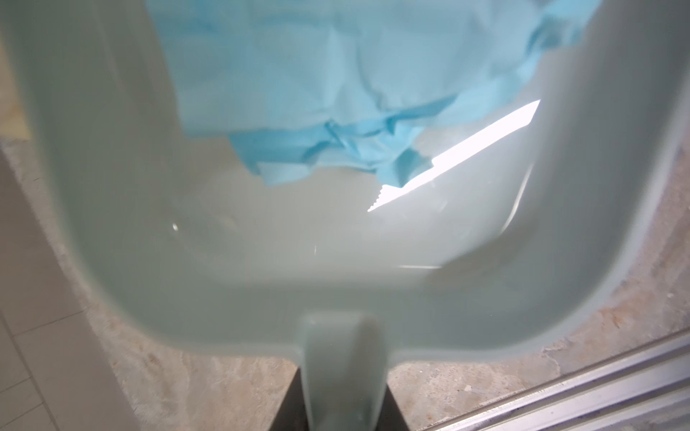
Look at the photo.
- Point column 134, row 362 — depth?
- 344 millimetres.
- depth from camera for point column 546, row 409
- 265 millimetres.
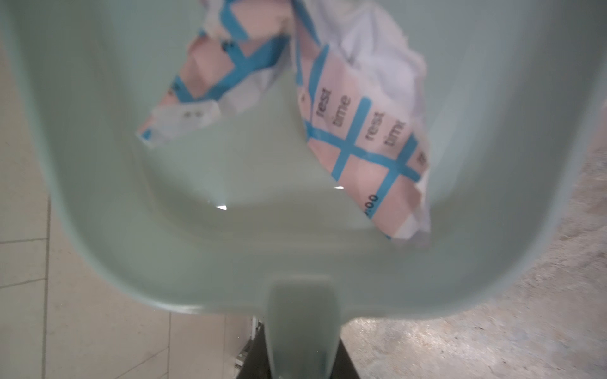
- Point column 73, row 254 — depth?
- 222 millimetres.
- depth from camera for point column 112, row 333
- 257 millimetres.
